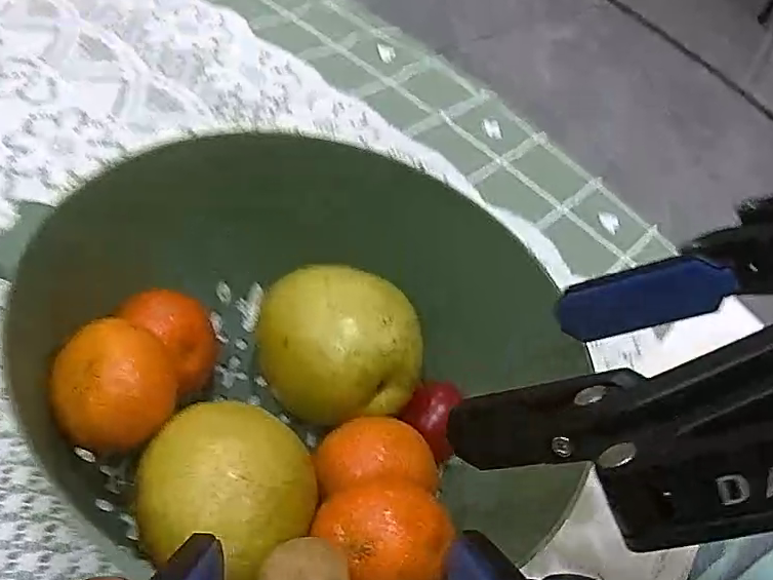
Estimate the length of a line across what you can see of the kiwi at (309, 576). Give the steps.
Actual size ≈ 2.5 cm
Opposite edges: (259, 575), (349, 578)
Size in the image = √((349 - 259)² + (578 - 575)²) = 90 px
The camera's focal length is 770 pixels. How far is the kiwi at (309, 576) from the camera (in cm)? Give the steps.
Depth = focal length · actual size / size in the image = 770 · 2.5 / 90 = 21.4 cm
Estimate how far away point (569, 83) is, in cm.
147.9
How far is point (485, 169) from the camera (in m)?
0.459
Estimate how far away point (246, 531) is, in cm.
22.2
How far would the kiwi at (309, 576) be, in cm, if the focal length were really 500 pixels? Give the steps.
Depth = focal length · actual size / size in the image = 500 · 2.5 / 90 = 13.9 cm
